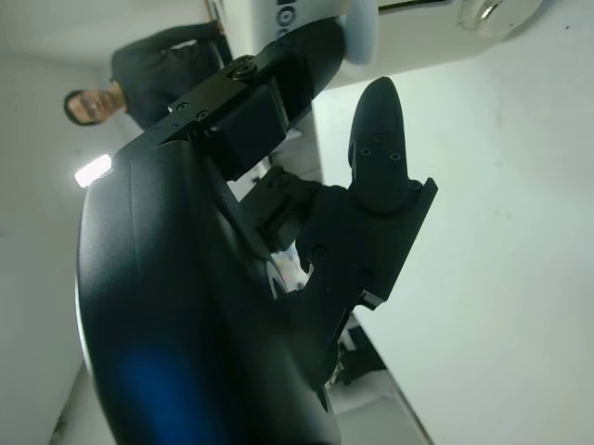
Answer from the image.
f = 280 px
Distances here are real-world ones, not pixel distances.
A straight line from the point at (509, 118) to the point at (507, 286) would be 0.14 m long.
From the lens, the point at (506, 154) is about 0.20 m away.
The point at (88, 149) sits 2.74 m from the camera.
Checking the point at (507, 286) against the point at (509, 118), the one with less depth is the point at (509, 118).
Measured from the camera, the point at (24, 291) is 2.03 m away.
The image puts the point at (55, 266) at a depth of 2.28 m.
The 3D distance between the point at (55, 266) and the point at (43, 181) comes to 0.73 m.
